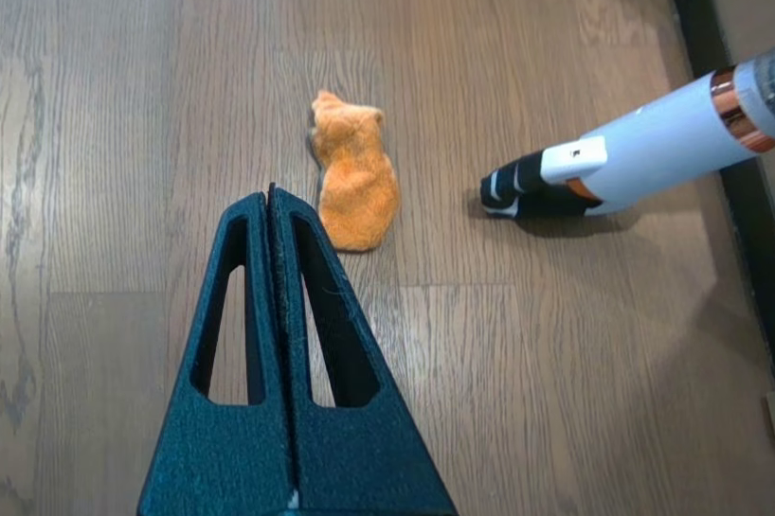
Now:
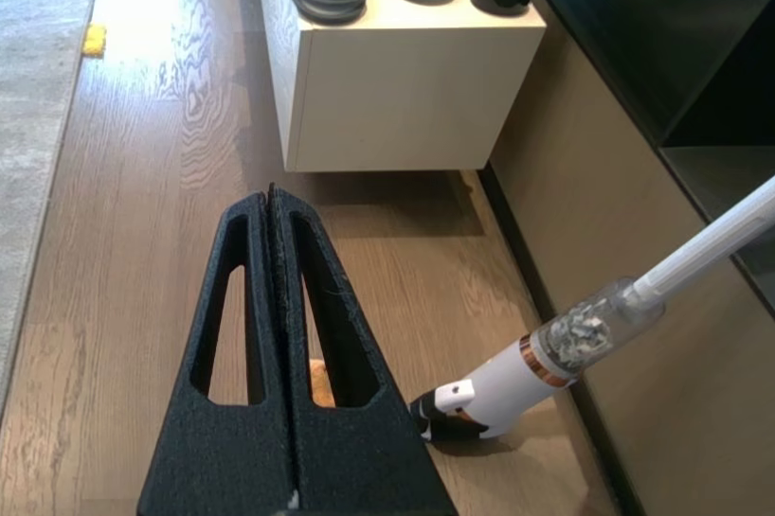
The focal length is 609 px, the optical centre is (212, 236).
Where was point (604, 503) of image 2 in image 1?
[736, 297]
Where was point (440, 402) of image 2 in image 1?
[548, 170]
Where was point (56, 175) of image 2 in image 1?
out of view
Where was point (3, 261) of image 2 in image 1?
out of view
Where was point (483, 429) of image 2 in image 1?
[594, 204]
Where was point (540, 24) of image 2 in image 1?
out of view
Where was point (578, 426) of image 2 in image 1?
[716, 199]
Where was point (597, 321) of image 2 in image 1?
out of view
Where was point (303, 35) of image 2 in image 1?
out of view
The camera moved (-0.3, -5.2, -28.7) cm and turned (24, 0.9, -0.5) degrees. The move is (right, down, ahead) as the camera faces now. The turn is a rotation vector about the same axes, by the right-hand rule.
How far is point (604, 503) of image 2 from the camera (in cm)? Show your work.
Match in image 1: (736, 297)
Lens distortion: too large to triangulate
Estimated depth ≈ 86.4 cm
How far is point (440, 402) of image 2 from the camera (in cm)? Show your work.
Match in image 1: (548, 170)
Lens distortion: small
Corrected for the turn = (548, 170) rotated by (-24, -0.9, 0.5) degrees = (550, 434)
Parallax in x = 550 − 440 = 110 px
Pixels from centre = 550 − 212 = 338 px
Depth = (focal length × move right − pixels from centre × move ahead) ÷ parallax = (609 × (-0.3) − 338 × (-28.7)) ÷ 110 = (-182.7 − (-9700.6)) ÷ 110 = 9517.9 ÷ 110 = 86.5 cm
